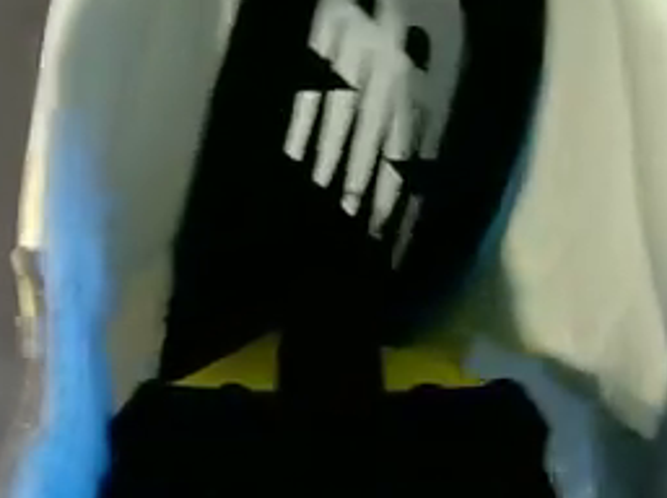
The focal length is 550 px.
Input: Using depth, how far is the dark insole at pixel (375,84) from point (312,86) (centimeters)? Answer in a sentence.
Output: The direct distance between the dark insole at pixel (375,84) and point (312,86) works out to 1.3 cm.
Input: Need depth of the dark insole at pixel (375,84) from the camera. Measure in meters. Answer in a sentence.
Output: In this image, the depth of the dark insole at pixel (375,84) is roughly 0.108 m.
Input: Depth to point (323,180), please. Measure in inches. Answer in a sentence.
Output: Seen from the camera, point (323,180) lies at a depth of 4.5 in.
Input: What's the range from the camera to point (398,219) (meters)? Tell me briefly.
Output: From the lens, point (398,219) is about 0.117 m away.
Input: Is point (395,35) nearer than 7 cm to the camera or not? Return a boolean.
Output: false
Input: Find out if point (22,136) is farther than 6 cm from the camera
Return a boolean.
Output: true
